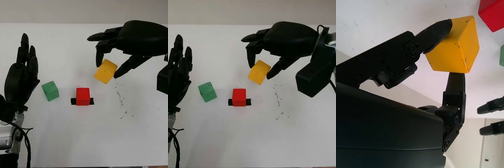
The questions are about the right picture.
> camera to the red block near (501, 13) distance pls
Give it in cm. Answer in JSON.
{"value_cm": 18.9}
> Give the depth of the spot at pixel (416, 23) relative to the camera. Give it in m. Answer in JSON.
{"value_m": 0.320}
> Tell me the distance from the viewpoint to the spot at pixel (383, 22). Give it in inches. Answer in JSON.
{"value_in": 13.7}
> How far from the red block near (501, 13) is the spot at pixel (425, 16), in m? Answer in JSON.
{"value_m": 0.156}
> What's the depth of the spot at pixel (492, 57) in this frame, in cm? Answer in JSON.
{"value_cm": 34.4}
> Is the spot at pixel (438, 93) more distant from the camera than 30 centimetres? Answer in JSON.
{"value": true}
